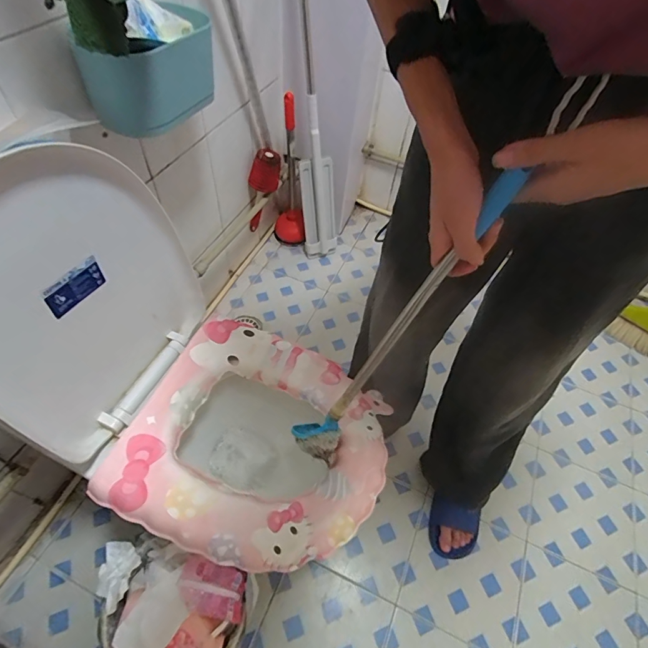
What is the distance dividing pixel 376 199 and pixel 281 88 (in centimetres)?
60.7

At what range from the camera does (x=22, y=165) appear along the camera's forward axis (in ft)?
1.347

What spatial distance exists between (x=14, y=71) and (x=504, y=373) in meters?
0.854

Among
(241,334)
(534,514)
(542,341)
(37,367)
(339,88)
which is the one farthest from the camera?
(339,88)

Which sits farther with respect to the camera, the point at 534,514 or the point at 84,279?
the point at 534,514

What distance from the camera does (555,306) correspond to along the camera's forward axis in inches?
21.91

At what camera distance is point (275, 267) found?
147.7 centimetres

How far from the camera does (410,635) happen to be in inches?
32.95

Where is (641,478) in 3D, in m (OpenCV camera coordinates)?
(0.870, 0.423, 1.079)

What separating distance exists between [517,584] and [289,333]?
87.9 centimetres

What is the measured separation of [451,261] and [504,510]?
87.2cm

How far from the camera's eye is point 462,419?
79.6 cm

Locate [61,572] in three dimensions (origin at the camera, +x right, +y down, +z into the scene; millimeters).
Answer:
(-574, 543, 861)

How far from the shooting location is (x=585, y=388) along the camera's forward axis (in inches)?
48.51

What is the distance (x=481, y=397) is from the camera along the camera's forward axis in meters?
0.739

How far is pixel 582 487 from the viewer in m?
1.064

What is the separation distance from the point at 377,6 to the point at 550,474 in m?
1.153

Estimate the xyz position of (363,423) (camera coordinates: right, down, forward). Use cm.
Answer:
(6.7, 17.1, 67.7)

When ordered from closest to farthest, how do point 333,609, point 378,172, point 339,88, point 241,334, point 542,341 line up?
1. point 542,341
2. point 241,334
3. point 333,609
4. point 339,88
5. point 378,172

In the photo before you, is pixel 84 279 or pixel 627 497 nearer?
pixel 84 279

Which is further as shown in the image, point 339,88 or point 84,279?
point 339,88

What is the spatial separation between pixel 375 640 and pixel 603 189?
0.938 meters

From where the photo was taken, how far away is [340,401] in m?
0.580
